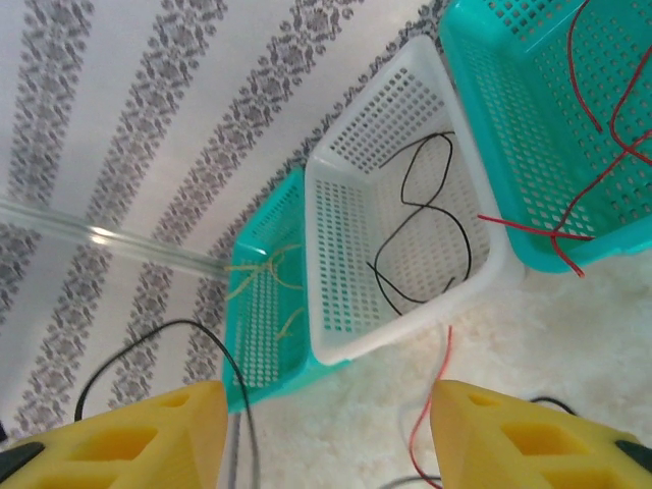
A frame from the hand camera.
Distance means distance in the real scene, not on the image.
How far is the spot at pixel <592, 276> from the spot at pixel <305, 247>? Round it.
I'd say 33 centimetres.
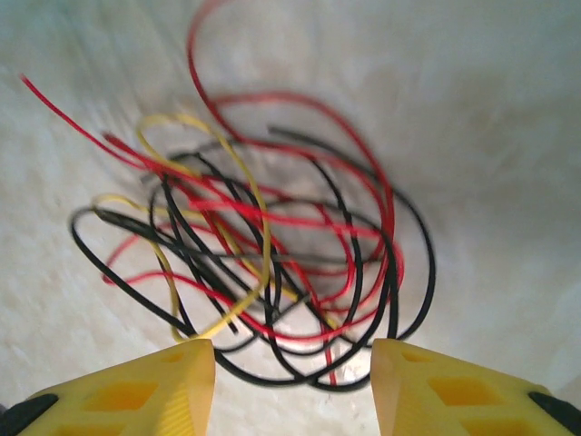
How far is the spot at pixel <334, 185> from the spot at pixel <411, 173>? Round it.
I'd say 4 centimetres.
